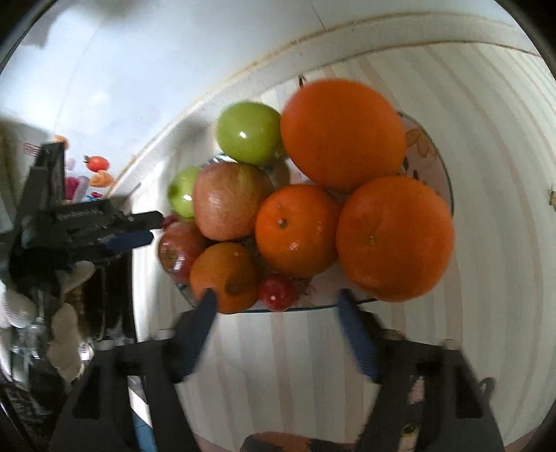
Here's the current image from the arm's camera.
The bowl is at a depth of 11.6 centimetres.
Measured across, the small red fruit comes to 2.5 centimetres.
